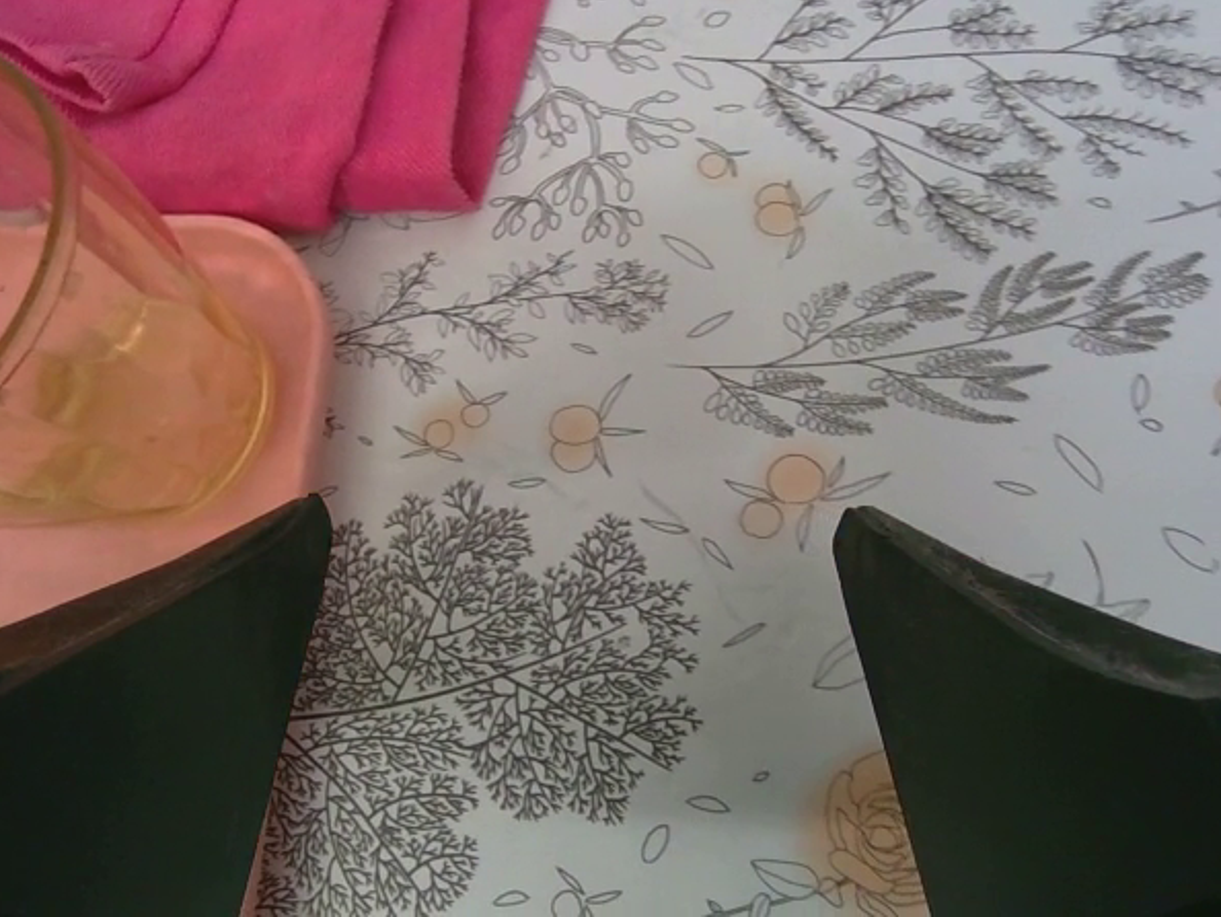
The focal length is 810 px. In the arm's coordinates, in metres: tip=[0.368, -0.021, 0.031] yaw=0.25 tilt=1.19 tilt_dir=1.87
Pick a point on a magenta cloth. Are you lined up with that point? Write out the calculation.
Magenta cloth: at (107, 13)
Spot straight below the gripper: (595, 542)
Offset right in the image: about -0.120 m
Offset up in the image: about 0.132 m
Image right, in the arm's axes = (cos(yaw), sin(yaw)) = (cos(0.25), sin(0.25)) = (0.969, 0.247)
Image up, in the arm's axes = (-sin(yaw), cos(yaw)) = (-0.247, 0.969)
Move = offset right * image right + offset up * image up = -0.120 * (0.969, 0.247) + 0.132 * (-0.247, 0.969) = (-0.149, 0.098) m
New position = tip + move = (0.368, -0.021) + (-0.149, 0.098) = (0.219, 0.077) m
Length of the move = sqrt((-0.149)^2 + 0.098^2) = 0.178 m
Lined up (within 0.02 m)? 0.178 >= 0.02, so no
